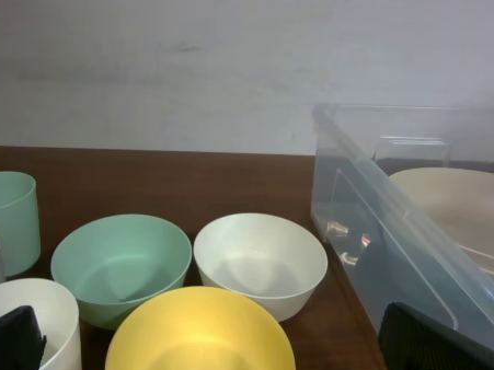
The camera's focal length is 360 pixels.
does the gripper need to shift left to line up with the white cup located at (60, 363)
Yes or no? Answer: Yes.
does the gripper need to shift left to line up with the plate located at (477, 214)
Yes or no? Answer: No.
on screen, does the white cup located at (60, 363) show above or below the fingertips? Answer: Below.
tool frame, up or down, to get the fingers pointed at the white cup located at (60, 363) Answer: Down.
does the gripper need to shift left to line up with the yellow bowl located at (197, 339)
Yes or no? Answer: Yes.
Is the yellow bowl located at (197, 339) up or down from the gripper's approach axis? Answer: Down.
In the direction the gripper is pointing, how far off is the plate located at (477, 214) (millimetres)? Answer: ~289 mm.
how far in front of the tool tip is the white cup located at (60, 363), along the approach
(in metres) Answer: ~0.057 m.
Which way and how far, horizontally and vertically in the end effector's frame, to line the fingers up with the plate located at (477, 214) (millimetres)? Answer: Right: 304 mm, down: 124 mm.
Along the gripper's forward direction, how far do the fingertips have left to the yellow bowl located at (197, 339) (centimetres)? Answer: ~13.4 cm.
